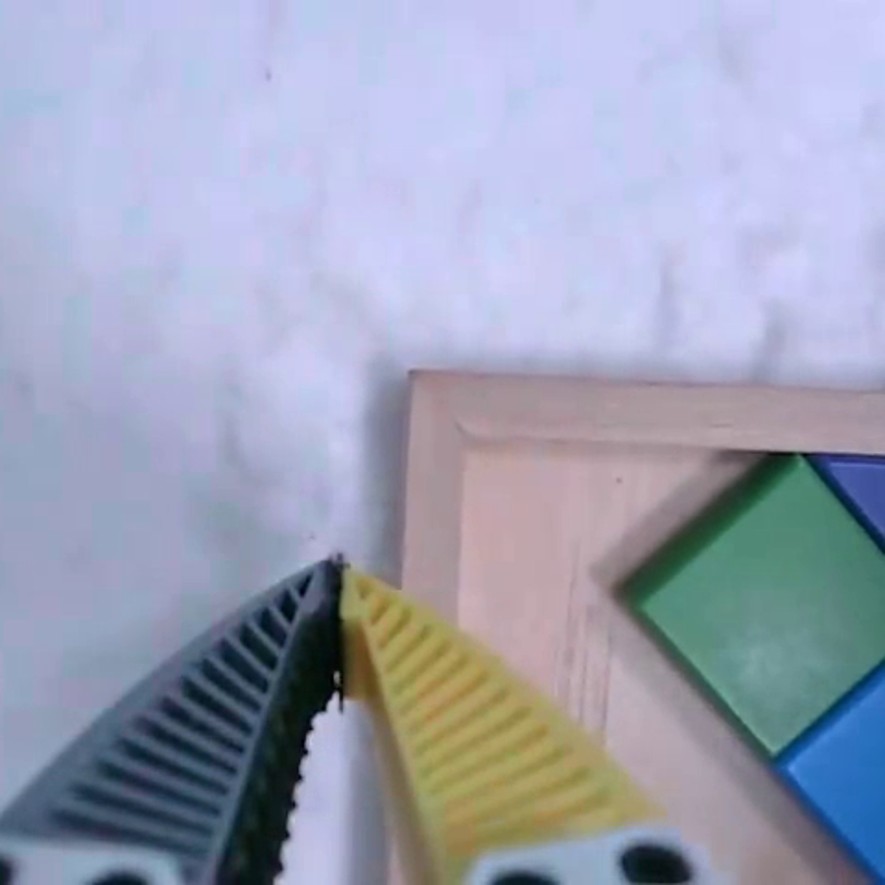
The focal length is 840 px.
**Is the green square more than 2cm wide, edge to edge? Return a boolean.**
True

